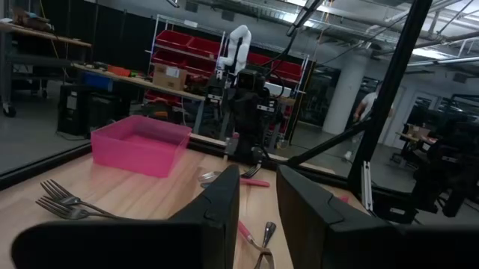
Q1. If this photo were printed on thin paper and held up to a light, would the dark fork near column 67, row 212 look to the right or left of the dark grey utensil near column 270, row 228 when seen from the back?
A1. right

Q2. Turned upside down by a half turn, would the image show the dark fork near column 67, row 212 in its left half?
A2. no

